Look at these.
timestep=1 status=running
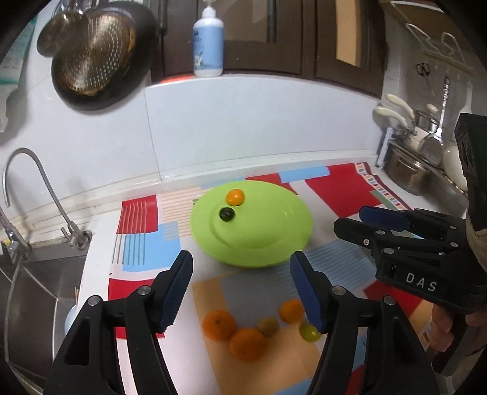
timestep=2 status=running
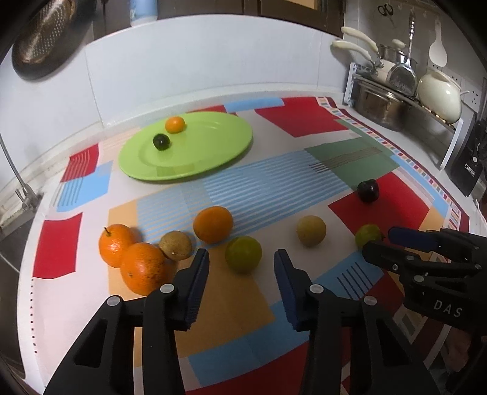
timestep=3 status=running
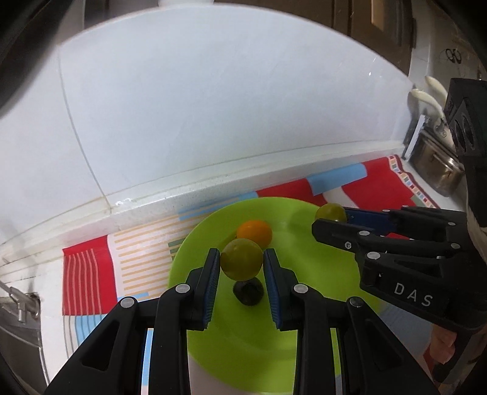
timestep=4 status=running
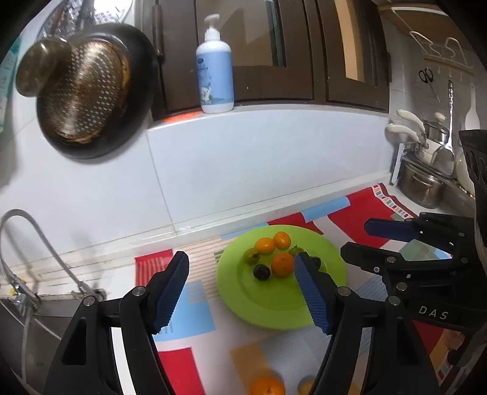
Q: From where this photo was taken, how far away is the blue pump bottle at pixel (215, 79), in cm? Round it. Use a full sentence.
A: The blue pump bottle at pixel (215, 79) has a depth from the camera of 25 centimeters.
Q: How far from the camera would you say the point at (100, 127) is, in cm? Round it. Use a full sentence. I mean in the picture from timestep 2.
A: The distance from the camera to the point at (100, 127) is 29 centimeters.
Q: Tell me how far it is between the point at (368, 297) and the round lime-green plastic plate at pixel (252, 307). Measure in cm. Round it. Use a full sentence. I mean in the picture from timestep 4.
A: Taking depth into account, the point at (368, 297) and the round lime-green plastic plate at pixel (252, 307) are 19 centimeters apart.
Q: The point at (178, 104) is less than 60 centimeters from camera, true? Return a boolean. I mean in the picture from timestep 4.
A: True
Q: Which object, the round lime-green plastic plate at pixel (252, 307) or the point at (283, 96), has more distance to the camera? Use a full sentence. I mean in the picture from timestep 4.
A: Comparing the point at (283, 96) and the round lime-green plastic plate at pixel (252, 307), the more distant object is the point at (283, 96).
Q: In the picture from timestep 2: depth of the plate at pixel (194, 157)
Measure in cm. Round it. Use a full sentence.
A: From the lens, the plate at pixel (194, 157) is about 25 centimeters away.
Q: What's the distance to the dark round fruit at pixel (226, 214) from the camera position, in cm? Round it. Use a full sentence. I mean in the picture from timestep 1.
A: The distance between the camera and the dark round fruit at pixel (226, 214) comes out to 33 centimeters.
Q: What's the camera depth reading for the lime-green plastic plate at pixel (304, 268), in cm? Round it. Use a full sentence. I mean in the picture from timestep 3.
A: The lime-green plastic plate at pixel (304, 268) sits 19 centimeters from the camera.
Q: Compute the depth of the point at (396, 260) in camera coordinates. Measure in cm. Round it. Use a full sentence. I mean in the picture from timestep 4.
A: The point at (396, 260) sits 9 centimeters from the camera.
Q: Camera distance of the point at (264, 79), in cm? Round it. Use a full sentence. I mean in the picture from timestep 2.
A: The camera is separated from the point at (264, 79) by 39 centimeters.
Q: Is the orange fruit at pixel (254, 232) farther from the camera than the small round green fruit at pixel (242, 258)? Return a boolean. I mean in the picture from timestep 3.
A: True
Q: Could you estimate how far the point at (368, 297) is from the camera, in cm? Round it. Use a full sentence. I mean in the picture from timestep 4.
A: The distance between the camera and the point at (368, 297) comes out to 23 centimeters.
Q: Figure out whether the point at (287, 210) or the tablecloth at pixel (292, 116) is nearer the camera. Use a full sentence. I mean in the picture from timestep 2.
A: Looking at the tablecloth at pixel (292, 116) and the point at (287, 210), the camera sits closer to the point at (287, 210).
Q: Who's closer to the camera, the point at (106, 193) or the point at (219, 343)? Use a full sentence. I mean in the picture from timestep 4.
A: Comparing the point at (106, 193) with the point at (219, 343), the nearer to the camera is the point at (219, 343).
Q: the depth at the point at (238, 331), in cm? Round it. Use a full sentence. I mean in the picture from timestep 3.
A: The estimated depth of the point at (238, 331) from the camera is 14 centimeters.
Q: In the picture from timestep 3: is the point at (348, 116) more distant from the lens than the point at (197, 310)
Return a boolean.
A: True
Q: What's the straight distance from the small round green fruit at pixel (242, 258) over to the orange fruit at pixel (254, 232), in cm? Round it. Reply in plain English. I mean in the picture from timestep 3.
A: Straight-line distance, the small round green fruit at pixel (242, 258) to the orange fruit at pixel (254, 232): 8 centimeters.
